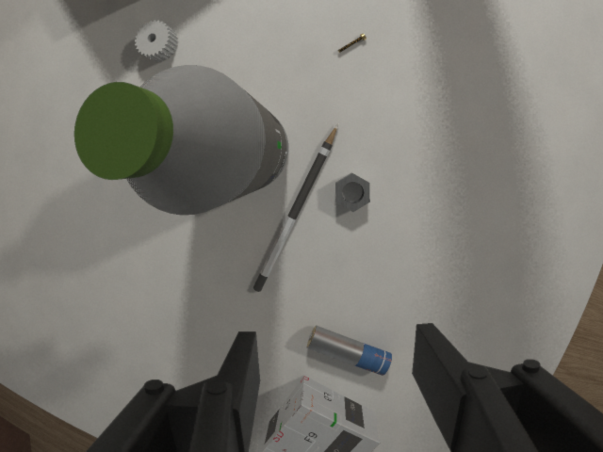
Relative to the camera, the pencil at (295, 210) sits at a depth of 0.309 m.
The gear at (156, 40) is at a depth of 0.280 m.
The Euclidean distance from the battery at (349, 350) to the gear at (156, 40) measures 0.294 m.
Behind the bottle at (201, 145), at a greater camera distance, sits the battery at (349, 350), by 0.172 m.
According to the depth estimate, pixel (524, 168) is 0.298 m from the camera.
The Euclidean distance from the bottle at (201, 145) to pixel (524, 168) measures 0.275 m.
